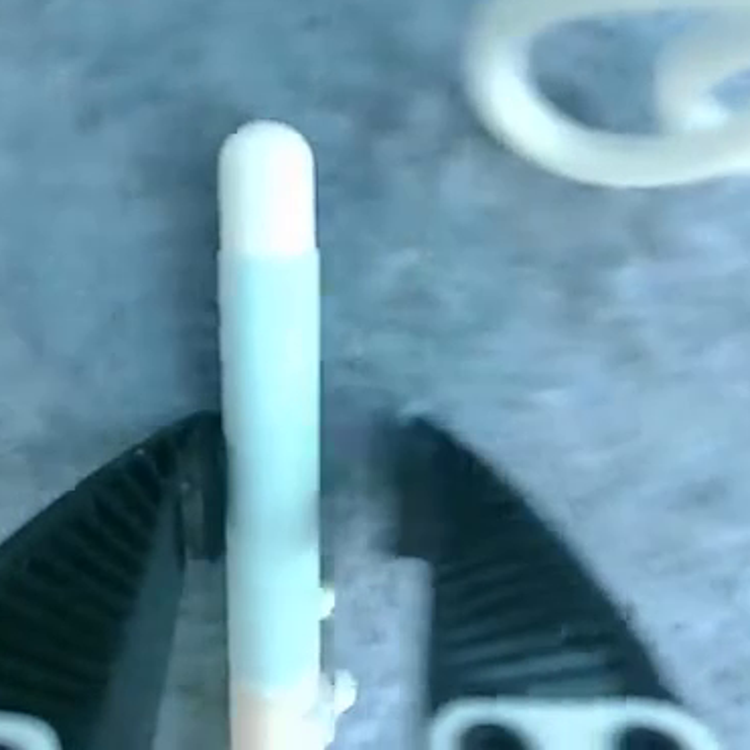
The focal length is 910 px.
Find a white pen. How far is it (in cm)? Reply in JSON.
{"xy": [266, 163], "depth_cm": 10.4}
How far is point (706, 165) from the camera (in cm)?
10.3
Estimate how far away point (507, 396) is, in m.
0.12
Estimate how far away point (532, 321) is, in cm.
11.5
